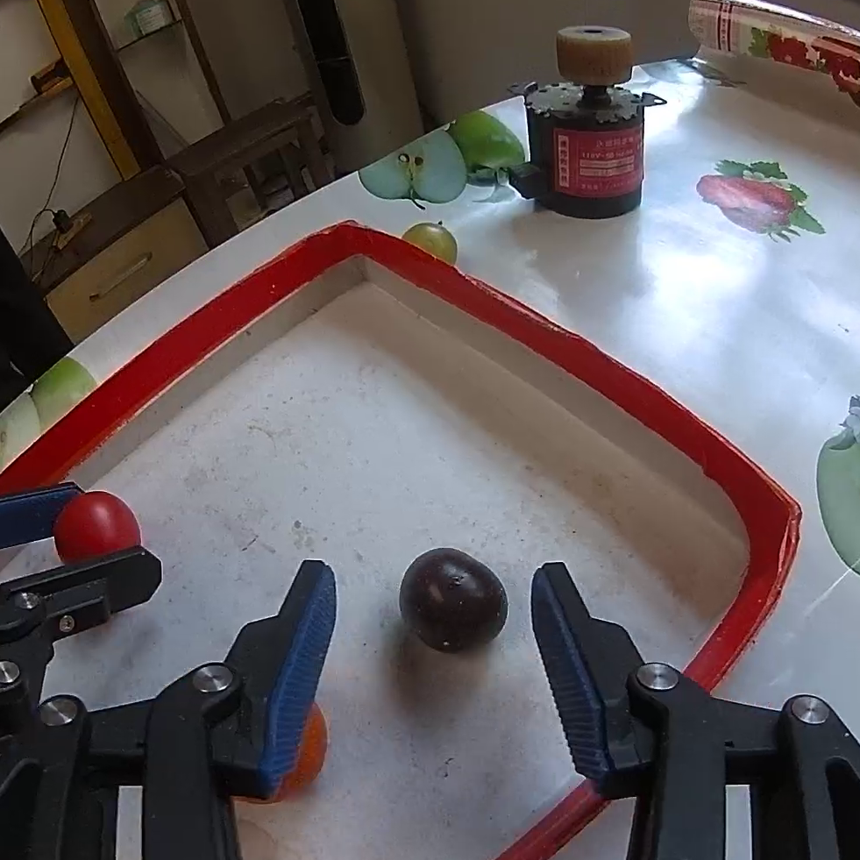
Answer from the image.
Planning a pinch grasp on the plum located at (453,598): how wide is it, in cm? 2.7 cm
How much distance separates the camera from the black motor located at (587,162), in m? 0.215 m
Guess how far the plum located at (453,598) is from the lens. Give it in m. 0.122 m
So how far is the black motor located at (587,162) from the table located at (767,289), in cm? 9.8 cm
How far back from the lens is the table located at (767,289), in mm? 194 mm
